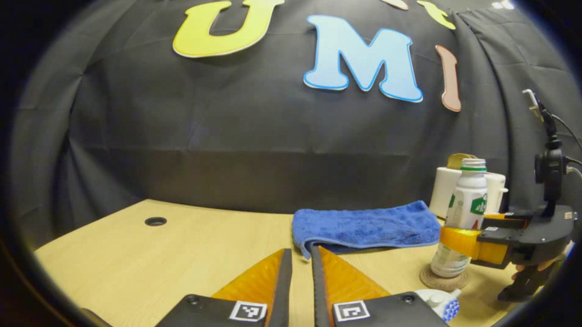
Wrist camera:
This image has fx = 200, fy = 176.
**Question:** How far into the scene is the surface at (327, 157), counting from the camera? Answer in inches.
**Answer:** Close to 19 in.

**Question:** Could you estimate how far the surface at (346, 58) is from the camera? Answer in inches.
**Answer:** Approximately 18 in.

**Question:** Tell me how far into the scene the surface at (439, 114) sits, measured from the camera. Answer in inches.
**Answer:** 19 in.

